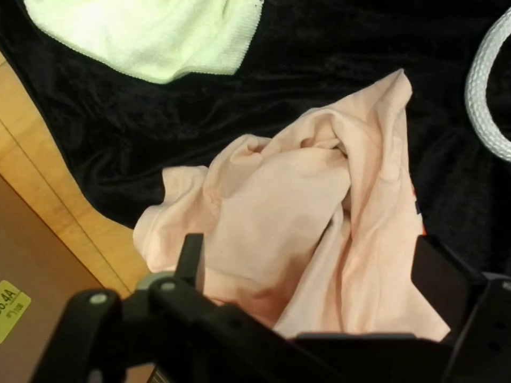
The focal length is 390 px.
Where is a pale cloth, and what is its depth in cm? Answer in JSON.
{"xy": [297, 204], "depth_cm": 26.3}
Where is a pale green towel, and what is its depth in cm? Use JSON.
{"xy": [161, 39], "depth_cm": 30.7}
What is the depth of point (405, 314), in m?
0.290
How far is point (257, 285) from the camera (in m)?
0.271
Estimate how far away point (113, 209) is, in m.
0.348
